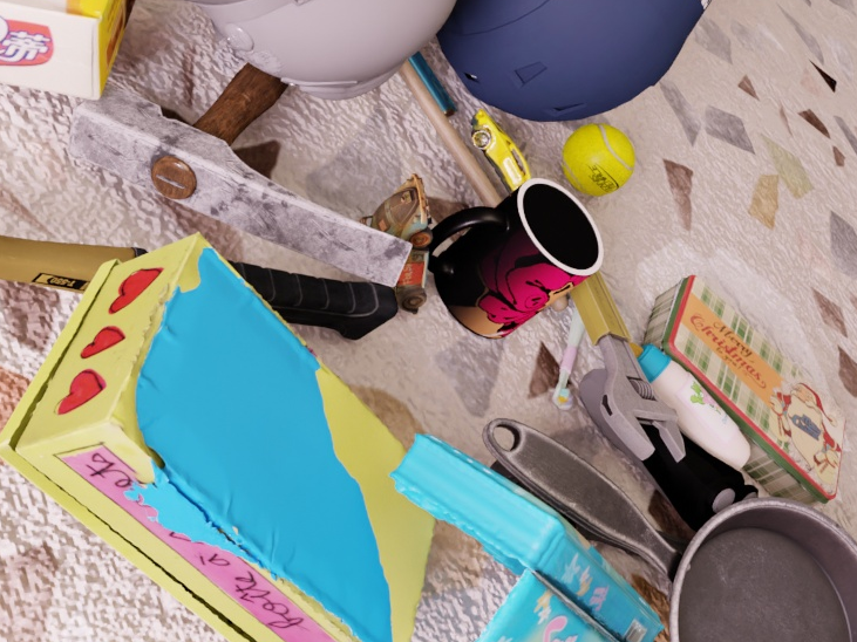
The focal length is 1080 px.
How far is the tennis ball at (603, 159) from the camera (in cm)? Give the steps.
Opposite edges: (562, 159), (636, 159)
Real size parallel to the image plane ~ 6.7 cm
Size in pixels = 636 - 562 = 74 px
Distance from the camera = focal length * real size / size in pixels = 1080 * 6.7 / 74 = 97.8 cm
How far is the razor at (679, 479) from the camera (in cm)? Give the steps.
Opposite edges: (588, 373), (723, 508)
Real size parallel to the image plane ~ 14.6 cm
Size in pixels = sqrt((723 - 588)**2 + (508 - 373)**2) = 191 px
Distance from the camera = focal length * real size / size in pixels = 1080 * 14.6 / 191 = 82.6 cm
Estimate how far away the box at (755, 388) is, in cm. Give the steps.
Opposite edges: (656, 297), (837, 489)
Real size parallel to the image plane ~ 23.0 cm
Size in pixels = sqrt((837 - 656)**2 + (489 - 297)**2) = 264 px
Distance from the camera = focal length * real size / size in pixels = 1080 * 23.0 / 264 = 94.1 cm
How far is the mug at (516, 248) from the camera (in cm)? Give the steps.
Opposite edges: (441, 301), (581, 203)
Real size parallel to the image plane ~ 12.5 cm
Size in pixels = sqrt((581 - 441)**2 + (301 - 203)**2) = 171 px
Distance from the camera = focal length * real size / size in pixels = 1080 * 12.5 / 171 = 78.9 cm
